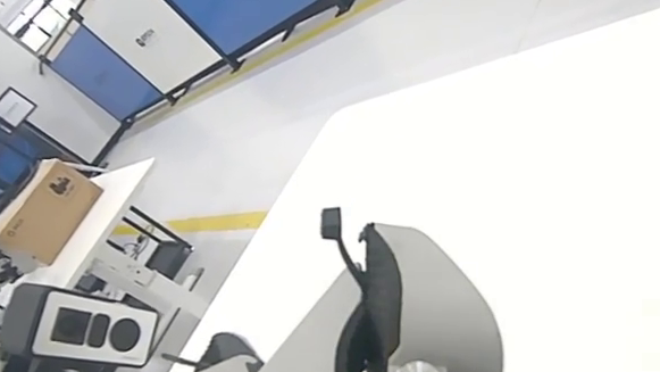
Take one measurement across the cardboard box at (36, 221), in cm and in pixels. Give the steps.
Physical size ≈ 30.1 cm
Opposite edges: (14, 254), (73, 169)
Apparent size = √((73 - 14)² + (254 - 169)²) = 103 px
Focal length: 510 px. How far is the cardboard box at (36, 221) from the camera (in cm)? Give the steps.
Distance from the camera = focal length · physical size / apparent size = 510 · 30.1 / 103 = 149.0 cm
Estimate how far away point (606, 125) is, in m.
0.374
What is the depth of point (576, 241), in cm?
33.8
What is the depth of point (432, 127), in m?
0.528
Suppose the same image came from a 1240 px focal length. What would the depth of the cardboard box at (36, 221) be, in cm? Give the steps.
Distance from the camera = focal length · physical size / apparent size = 1240 · 30.1 / 103 = 362.4 cm
